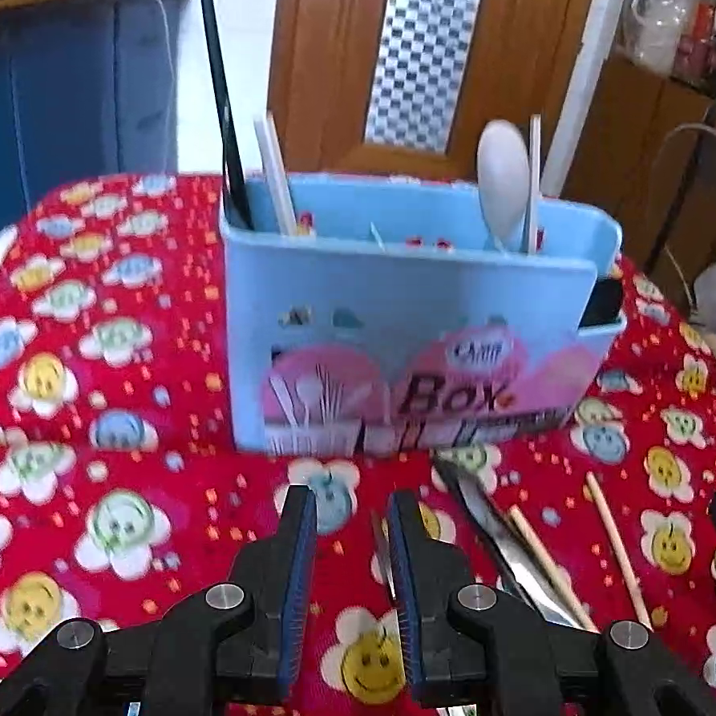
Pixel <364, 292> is 8.5 cm above the table.
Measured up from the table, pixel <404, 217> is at 8.5 cm.
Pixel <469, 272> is 9.6 cm above the table.
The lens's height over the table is 18.3 cm.
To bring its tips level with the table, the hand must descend 6.8 cm.
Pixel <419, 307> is 8.0 cm above the table.
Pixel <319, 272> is 9.2 cm above the table.
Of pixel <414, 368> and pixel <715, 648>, pixel <414, 368> is higher.
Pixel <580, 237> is 8.6 cm above the table.
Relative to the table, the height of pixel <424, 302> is 8.3 cm.
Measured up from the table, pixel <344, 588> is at 0.0 cm.
